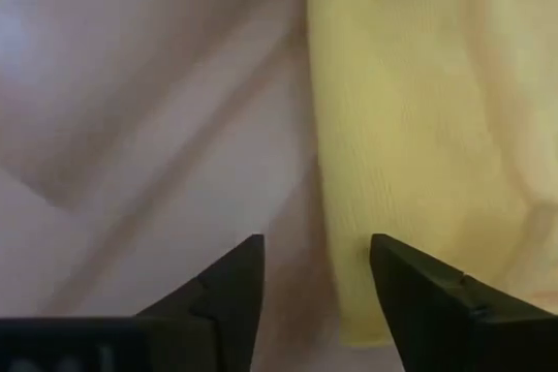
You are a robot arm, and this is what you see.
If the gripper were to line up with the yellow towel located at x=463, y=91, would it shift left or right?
right

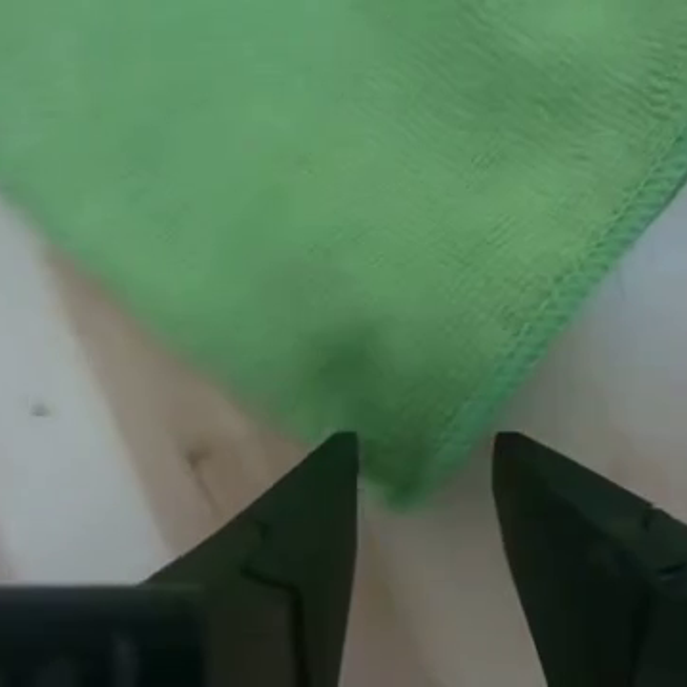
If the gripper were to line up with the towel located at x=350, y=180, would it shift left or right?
left

